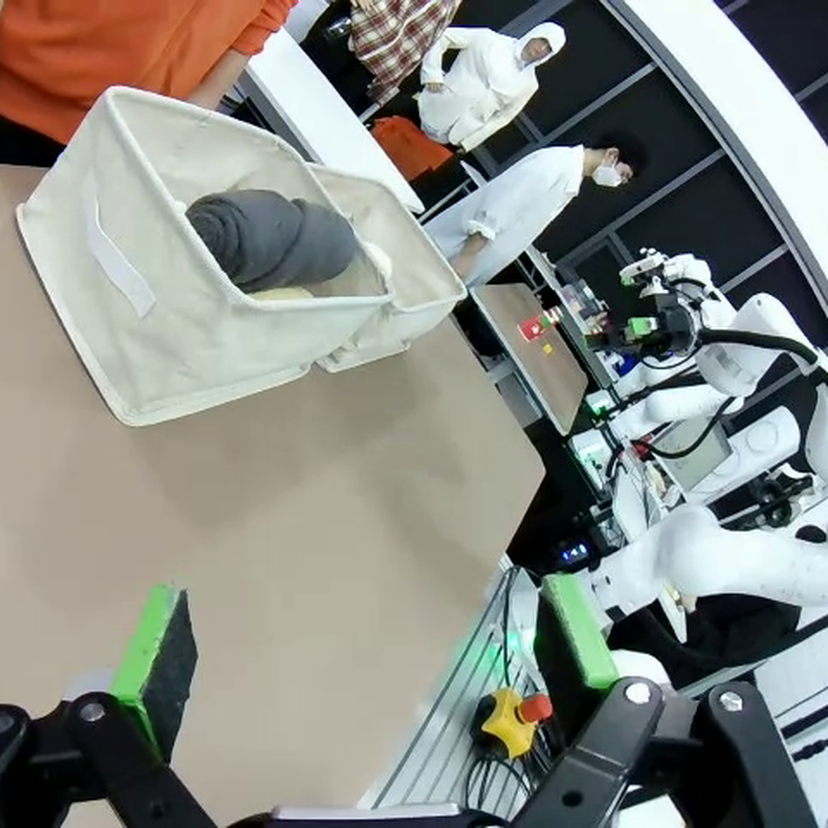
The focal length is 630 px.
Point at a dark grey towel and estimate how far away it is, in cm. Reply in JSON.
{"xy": [271, 242], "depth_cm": 45.6}
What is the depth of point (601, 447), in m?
2.014
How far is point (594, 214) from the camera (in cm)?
381.0
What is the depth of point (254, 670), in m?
0.402
